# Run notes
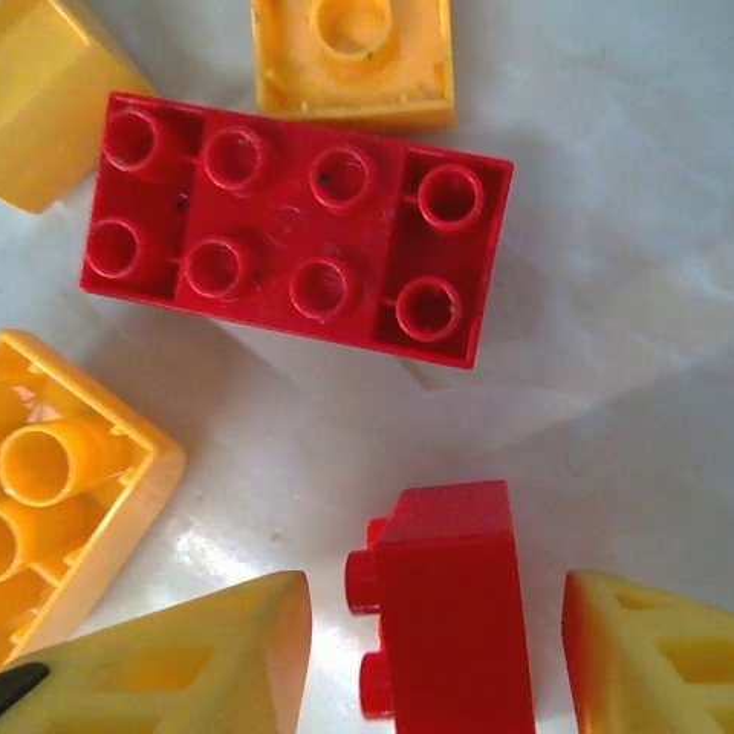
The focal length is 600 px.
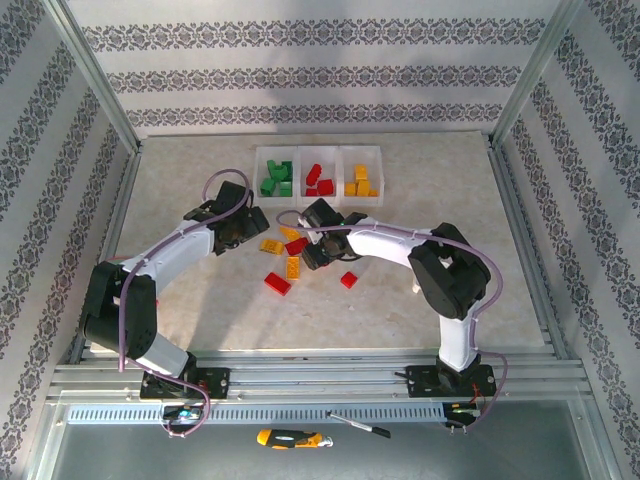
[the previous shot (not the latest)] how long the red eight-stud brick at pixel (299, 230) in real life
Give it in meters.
0.063

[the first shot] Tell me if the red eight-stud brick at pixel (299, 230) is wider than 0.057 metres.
Nope.

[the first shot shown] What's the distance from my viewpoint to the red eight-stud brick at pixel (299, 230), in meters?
0.090

